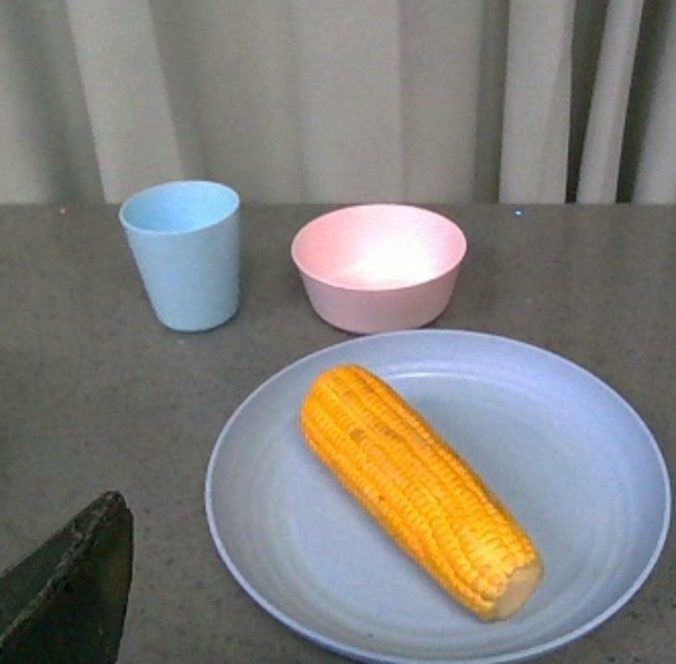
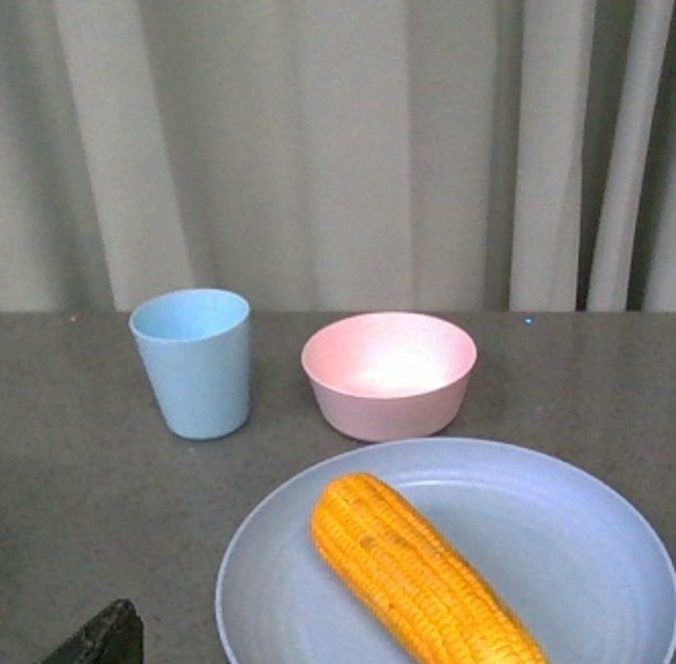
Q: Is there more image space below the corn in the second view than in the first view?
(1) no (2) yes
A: 1
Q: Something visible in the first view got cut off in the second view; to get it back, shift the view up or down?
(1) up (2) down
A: 2
